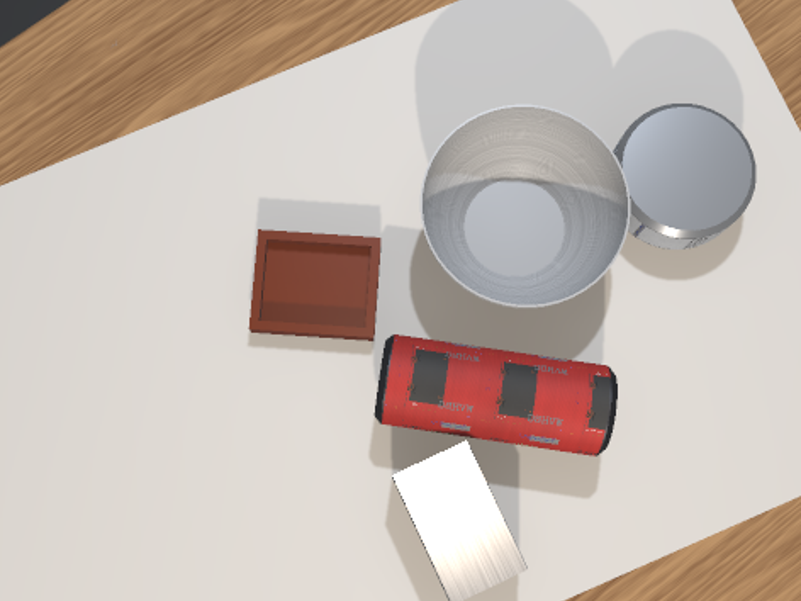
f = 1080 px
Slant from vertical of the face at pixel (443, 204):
35°
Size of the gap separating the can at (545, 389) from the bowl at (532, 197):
1 inch
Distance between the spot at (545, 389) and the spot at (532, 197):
5 inches
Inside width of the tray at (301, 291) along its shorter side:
2 inches
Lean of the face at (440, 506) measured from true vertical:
90°
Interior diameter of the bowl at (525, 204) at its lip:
5 inches
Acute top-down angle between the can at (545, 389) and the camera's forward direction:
86°
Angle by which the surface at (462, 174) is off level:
53°
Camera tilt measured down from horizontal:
79°
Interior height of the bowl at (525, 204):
2 inches
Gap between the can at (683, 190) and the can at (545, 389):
3 inches
